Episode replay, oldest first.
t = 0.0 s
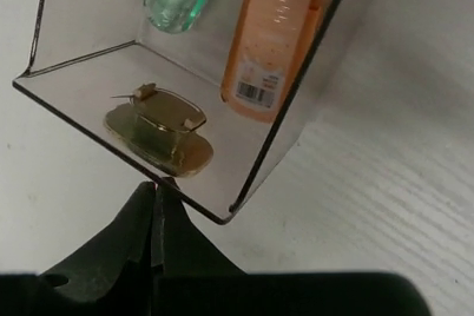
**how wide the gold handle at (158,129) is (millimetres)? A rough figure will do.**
Close to 36 millimetres.

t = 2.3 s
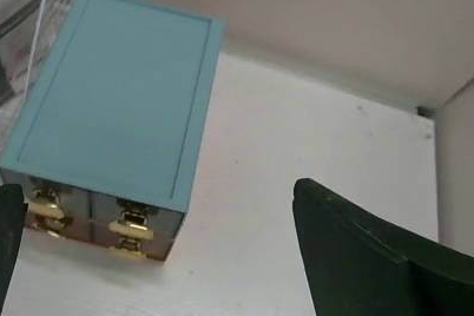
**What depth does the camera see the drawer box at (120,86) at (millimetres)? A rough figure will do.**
441 millimetres, roughly.

